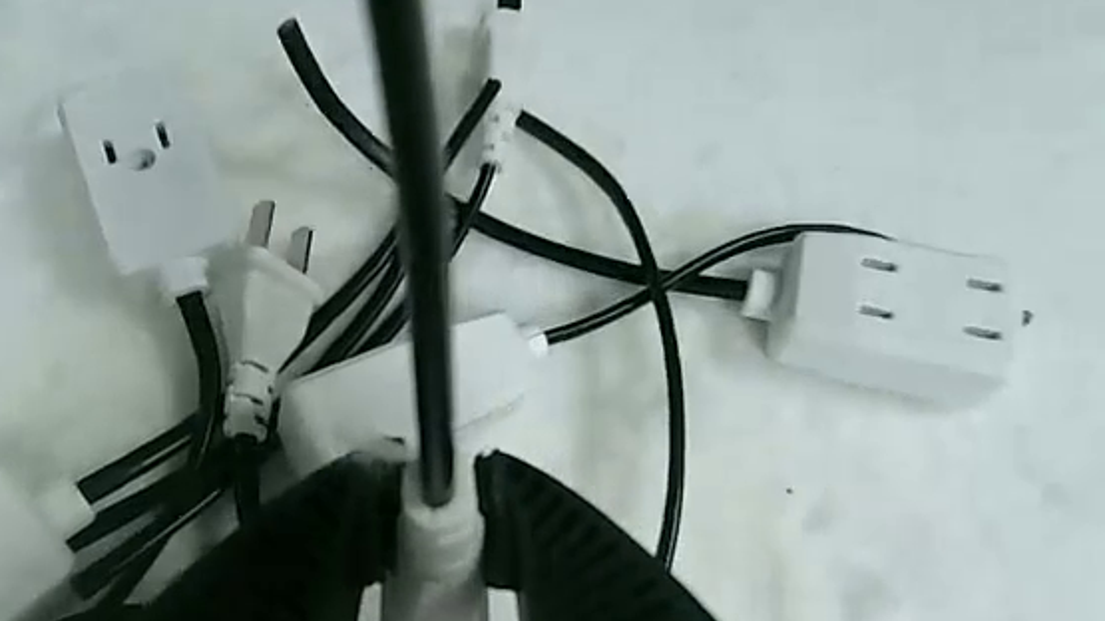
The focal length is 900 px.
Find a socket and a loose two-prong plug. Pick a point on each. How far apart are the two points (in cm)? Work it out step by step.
Socket: at (140, 180), depth ≈ 20.1 cm
Loose two-prong plug: at (279, 279), depth ≈ 19.7 cm
Offset across the image ≈ 3.9 cm
Depth offset = 20.1 - 19.7 = 0.4 cm
Distance = √(offset across the image² + depth offset²) = √(3.9² + 0.4²) = 3.9 cm
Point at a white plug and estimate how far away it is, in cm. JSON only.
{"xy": [433, 608], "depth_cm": 12.1}
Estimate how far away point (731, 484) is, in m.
0.197
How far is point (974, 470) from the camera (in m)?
0.202
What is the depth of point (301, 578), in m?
0.104
